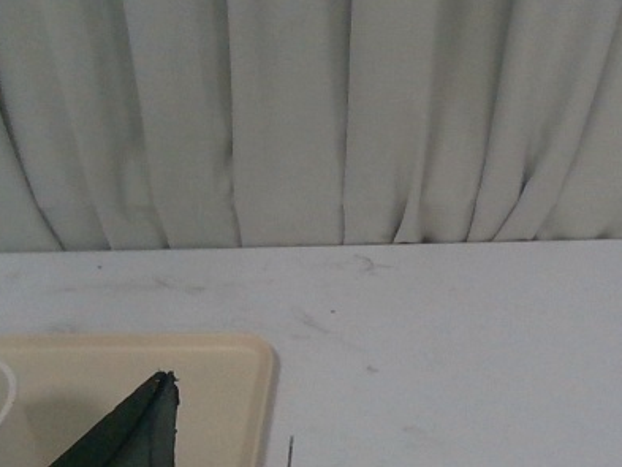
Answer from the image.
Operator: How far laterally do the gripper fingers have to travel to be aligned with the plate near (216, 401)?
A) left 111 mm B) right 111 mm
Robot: A
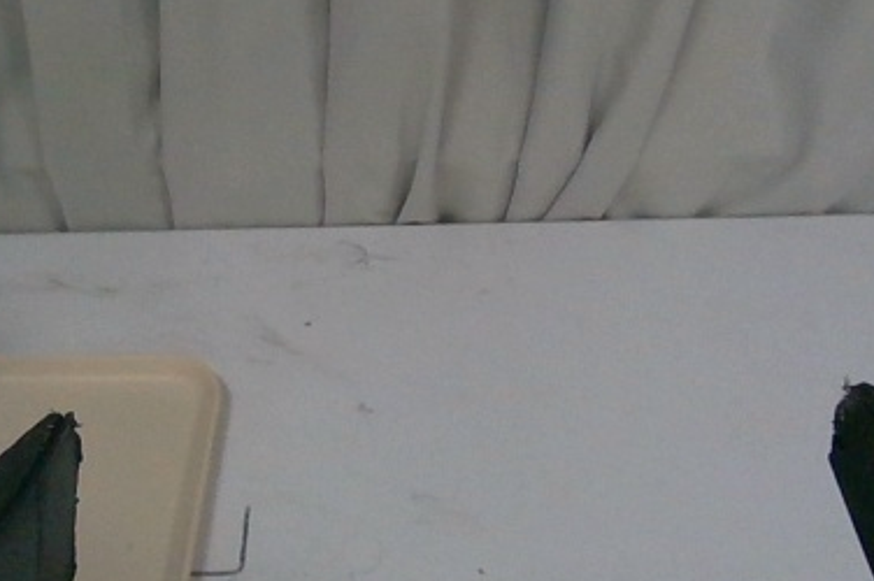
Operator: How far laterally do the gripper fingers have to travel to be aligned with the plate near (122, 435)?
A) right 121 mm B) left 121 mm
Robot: B
